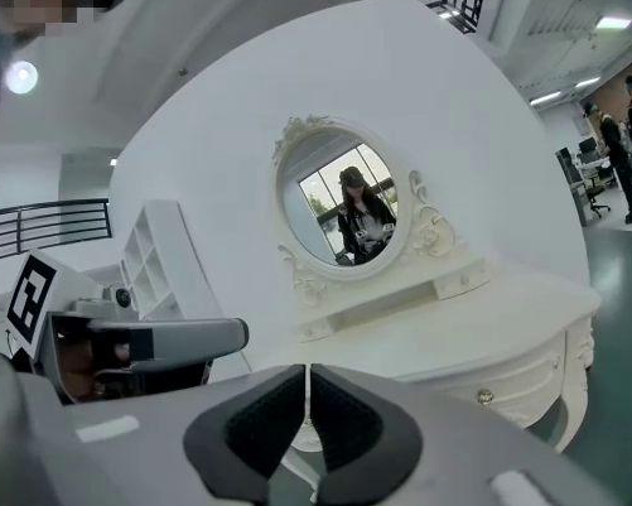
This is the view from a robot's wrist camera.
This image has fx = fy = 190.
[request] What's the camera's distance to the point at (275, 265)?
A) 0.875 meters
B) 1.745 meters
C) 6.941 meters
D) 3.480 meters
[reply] A) 0.875 meters
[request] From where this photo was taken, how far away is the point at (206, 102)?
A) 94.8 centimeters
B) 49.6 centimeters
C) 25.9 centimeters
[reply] A) 94.8 centimeters
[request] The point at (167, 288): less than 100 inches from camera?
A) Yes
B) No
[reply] A) Yes
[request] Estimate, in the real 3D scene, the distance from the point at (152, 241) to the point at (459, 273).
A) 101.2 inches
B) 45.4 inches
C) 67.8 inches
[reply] C) 67.8 inches
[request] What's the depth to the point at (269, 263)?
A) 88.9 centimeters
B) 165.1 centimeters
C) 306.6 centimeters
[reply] A) 88.9 centimeters
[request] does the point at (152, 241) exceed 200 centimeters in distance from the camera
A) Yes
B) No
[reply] B) No
